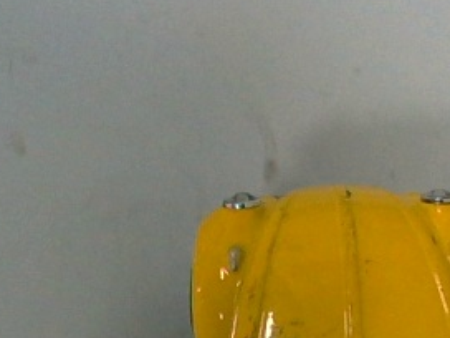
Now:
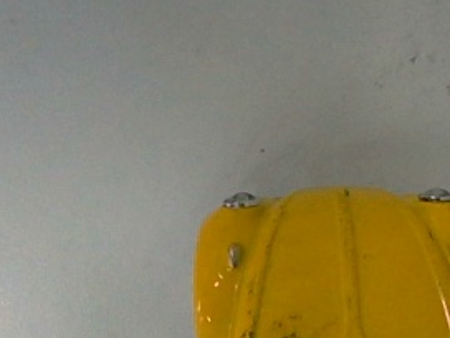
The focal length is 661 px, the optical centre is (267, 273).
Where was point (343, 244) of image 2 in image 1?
moved
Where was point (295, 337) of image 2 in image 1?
moved
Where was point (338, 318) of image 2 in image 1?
moved
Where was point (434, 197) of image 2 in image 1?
moved
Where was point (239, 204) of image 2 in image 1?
moved
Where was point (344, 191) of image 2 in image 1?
moved
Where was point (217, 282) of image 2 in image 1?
moved
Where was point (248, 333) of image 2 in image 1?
moved
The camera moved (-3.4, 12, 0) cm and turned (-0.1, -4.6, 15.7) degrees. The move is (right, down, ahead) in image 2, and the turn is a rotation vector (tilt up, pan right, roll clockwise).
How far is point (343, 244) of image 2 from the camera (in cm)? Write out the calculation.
Match in image 1: it moved, so can't triangulate
Estimated depth ≈ 9.3 cm
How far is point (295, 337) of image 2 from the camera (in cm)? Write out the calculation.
Match in image 1: it moved, so can't triangulate
Estimated depth ≈ 8.7 cm
